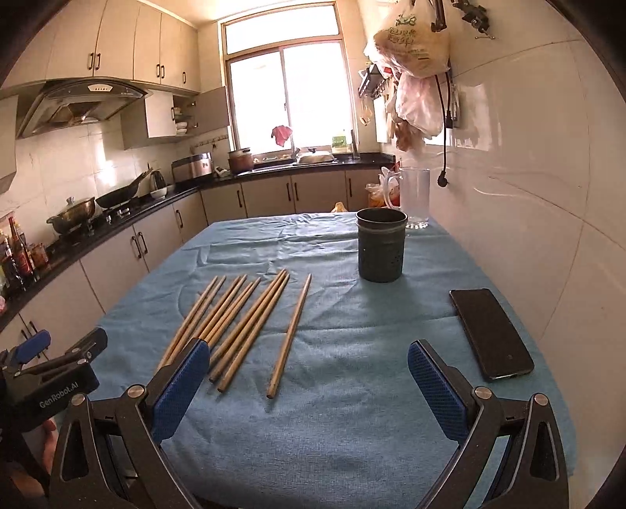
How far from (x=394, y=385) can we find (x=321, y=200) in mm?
1512

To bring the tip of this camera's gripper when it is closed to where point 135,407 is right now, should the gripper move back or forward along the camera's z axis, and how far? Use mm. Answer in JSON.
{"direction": "back", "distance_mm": 76}

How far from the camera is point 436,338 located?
247 millimetres

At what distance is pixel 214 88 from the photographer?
1.65 metres

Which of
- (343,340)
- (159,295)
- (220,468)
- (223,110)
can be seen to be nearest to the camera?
(220,468)

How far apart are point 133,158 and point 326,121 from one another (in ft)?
5.57

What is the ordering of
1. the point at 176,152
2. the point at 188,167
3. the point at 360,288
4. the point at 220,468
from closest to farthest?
the point at 220,468, the point at 360,288, the point at 188,167, the point at 176,152

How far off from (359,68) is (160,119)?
169.6 cm

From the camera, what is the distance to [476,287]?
0.32 metres

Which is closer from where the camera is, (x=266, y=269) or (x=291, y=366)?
(x=291, y=366)

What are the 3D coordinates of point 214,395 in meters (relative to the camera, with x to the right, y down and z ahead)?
(-0.096, 0.127, 0.209)

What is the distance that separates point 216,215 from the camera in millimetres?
1730

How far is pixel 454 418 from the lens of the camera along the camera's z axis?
60 mm

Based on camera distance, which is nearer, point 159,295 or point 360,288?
point 360,288

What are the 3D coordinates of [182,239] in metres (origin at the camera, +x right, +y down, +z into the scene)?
(-0.848, -0.211, 1.450)

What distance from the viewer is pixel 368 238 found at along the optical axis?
0.34 meters

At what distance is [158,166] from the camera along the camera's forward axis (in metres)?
1.75

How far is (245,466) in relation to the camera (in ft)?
0.47

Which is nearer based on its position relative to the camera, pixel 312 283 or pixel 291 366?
pixel 291 366

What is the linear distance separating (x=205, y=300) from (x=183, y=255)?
25.1 cm

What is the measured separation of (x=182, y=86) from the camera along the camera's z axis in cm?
138.9

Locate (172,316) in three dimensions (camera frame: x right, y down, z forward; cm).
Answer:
(-21.4, 7.2, 33.1)

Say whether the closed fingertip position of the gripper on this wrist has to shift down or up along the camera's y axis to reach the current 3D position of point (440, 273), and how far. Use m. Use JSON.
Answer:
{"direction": "up", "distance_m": 0.033}

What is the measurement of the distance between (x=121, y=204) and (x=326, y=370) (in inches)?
62.42

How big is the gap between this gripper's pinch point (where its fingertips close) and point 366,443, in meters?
0.12

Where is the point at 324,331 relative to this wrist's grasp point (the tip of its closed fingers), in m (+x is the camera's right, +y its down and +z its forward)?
(0.019, 0.036, 0.158)

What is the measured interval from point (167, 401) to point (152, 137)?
1.99 m
